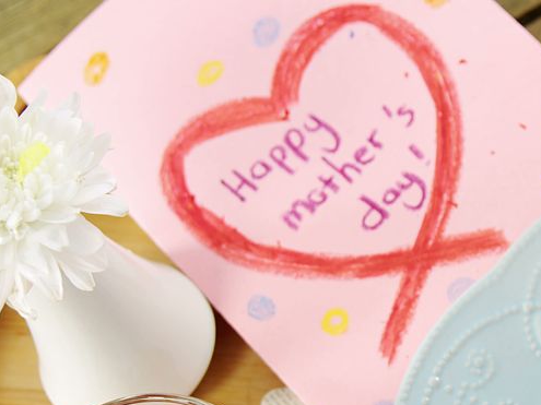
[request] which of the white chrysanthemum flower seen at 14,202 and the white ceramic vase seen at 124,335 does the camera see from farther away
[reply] Looks like the white ceramic vase.
